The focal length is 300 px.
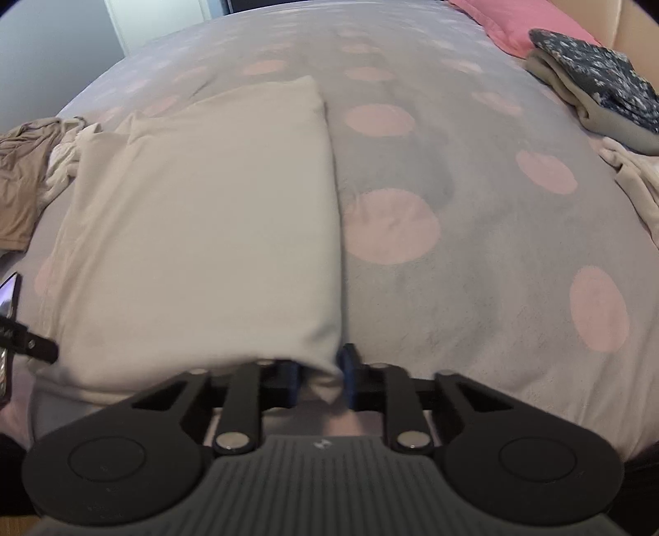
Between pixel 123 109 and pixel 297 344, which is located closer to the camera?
pixel 297 344

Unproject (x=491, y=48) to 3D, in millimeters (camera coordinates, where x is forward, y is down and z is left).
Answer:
(495, -539, -395)

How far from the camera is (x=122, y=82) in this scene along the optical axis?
61.8cm

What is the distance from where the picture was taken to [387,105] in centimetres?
31.4

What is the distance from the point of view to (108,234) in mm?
203

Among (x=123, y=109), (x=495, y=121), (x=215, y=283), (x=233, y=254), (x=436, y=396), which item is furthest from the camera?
(x=123, y=109)

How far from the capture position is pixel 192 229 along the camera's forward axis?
7.85 inches

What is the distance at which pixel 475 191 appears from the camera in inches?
8.94

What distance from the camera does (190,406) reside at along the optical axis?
6.7 centimetres

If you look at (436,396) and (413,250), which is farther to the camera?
(413,250)

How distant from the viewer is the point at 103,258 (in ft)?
0.627

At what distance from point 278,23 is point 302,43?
368 millimetres

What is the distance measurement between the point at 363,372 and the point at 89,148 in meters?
0.349

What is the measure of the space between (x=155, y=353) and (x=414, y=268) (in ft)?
0.531

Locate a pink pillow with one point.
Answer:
[506,20]

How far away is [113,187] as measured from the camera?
0.761 ft

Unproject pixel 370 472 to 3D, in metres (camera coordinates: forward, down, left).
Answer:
(0.048, 0.036, -0.008)

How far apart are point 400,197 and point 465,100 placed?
0.226m
